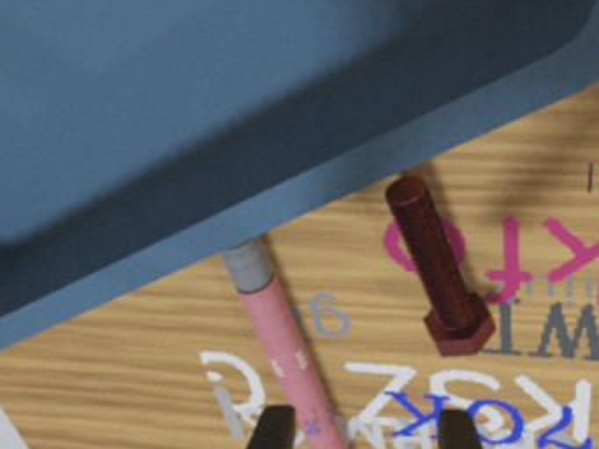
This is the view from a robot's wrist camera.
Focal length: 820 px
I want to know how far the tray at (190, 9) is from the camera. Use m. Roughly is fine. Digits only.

0.13

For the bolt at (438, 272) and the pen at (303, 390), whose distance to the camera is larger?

pen

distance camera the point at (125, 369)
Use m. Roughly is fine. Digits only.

0.22

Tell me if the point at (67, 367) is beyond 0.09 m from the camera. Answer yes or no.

yes

